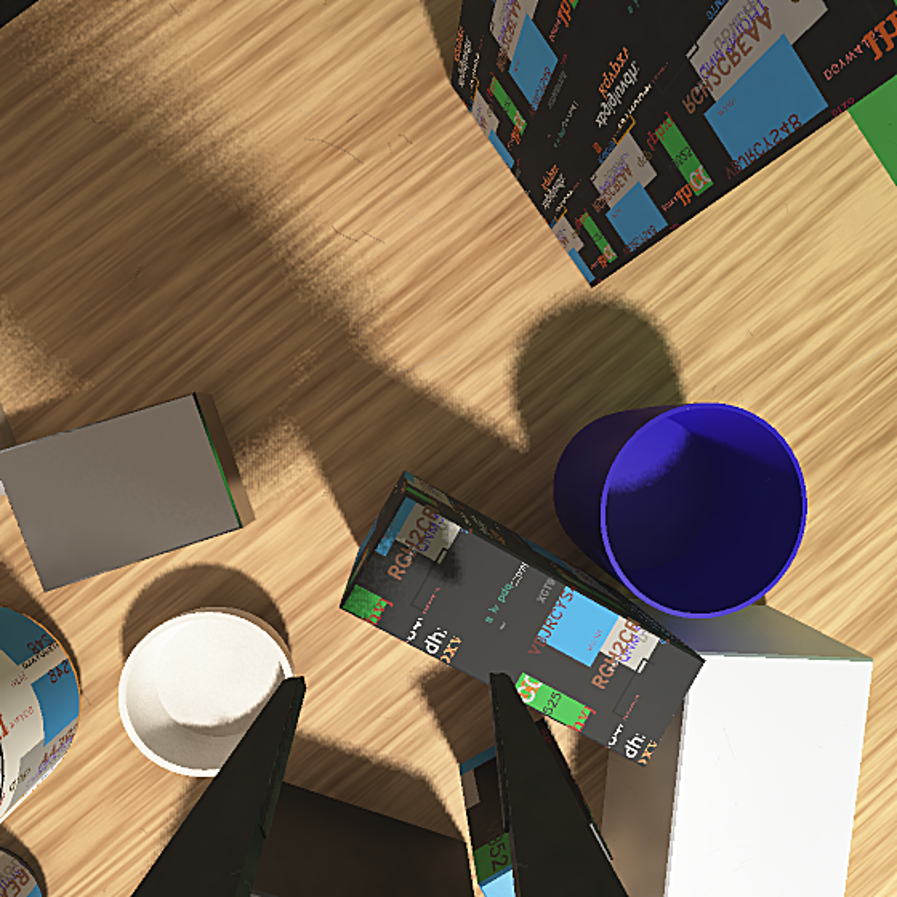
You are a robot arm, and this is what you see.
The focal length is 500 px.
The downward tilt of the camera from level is 84 deg.
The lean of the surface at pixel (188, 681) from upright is 90 deg.
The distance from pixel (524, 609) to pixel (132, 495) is 5 inches.
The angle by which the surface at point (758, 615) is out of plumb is 0 deg.
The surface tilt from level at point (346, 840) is 90 deg.
